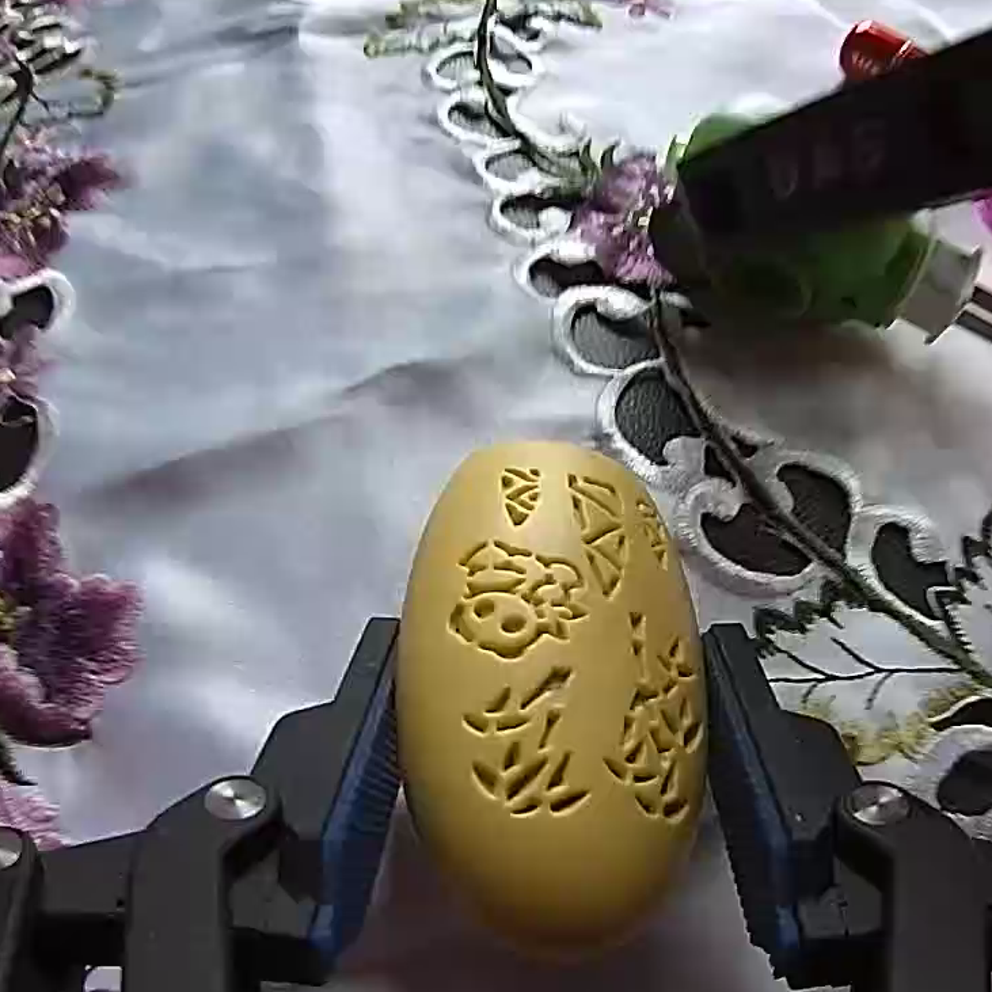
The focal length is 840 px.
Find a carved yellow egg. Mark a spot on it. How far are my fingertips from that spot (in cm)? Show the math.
Where the fingertips would meet: pixel (550, 639), depth ≈ 13.1 cm
Carved yellow egg: pixel (547, 675), depth ≈ 9.6 cm
Forward = object depth − fingertip depth = 9.6 − 13.1 = -3.5 cm
Right of the fingertips ≈ 0.0 cm
Down from the fingertips ≈ -0.5 cm
Straight-line distance = √(forward² + right² + down²) = √((-3.5)² + 0.0² + (-0.5)²) = 3.5 cm
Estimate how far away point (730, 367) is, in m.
0.196
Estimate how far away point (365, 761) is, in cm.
8.6
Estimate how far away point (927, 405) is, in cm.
19.4
